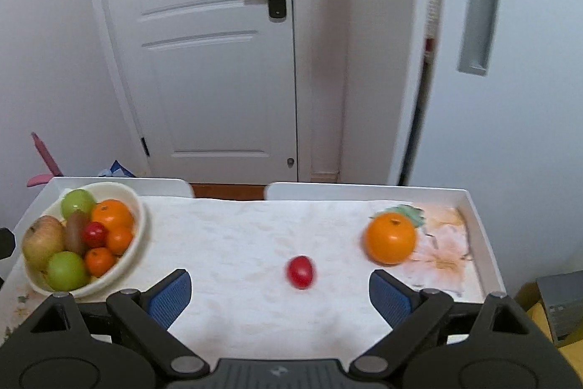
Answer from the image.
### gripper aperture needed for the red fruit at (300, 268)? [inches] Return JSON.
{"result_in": 1.1}

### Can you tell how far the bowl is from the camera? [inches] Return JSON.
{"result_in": 16.4}

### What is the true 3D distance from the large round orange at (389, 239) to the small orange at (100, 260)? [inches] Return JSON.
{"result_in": 12.9}

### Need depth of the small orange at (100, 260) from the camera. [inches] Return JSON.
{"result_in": 12.6}

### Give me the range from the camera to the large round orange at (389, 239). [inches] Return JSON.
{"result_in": 12.4}

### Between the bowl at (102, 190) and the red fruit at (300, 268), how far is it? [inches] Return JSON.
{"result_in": 12.3}

